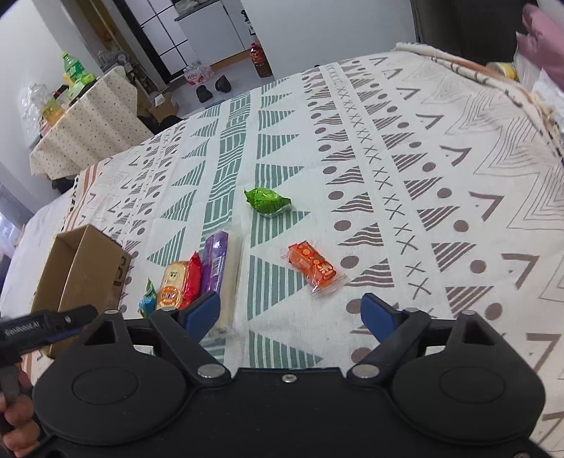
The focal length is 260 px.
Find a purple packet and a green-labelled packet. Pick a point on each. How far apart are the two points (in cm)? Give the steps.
Purple packet: at (216, 243), depth ≈ 28.8 cm
Green-labelled packet: at (265, 201), depth ≈ 30.6 cm
Offset across the image ≈ 7.3 cm
Depth offset = 30.6 - 28.8 = 1.8 cm
Straight-line distance = sqrt(offset across the image^2 + depth offset^2) = sqrt(7.3^2 + 1.8^2) = 7.5 cm
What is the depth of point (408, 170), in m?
0.294
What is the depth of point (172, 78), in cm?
283.2
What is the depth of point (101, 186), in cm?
64.1
